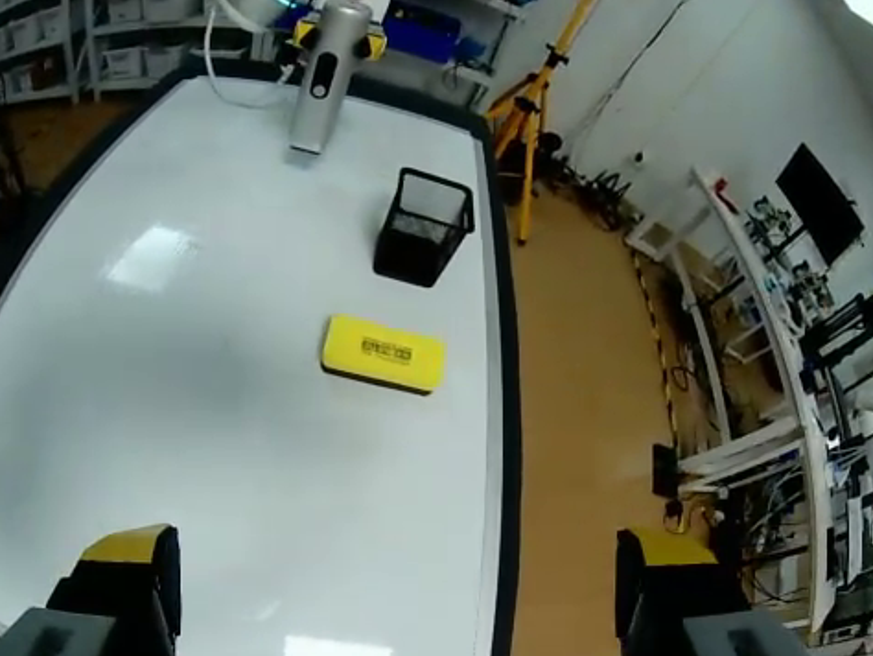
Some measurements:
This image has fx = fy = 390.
For my lab report, what is the width of the yellow eraser (millimetres)?
52 millimetres
how long the yellow eraser in real life
I need it in millimetres.
108 millimetres
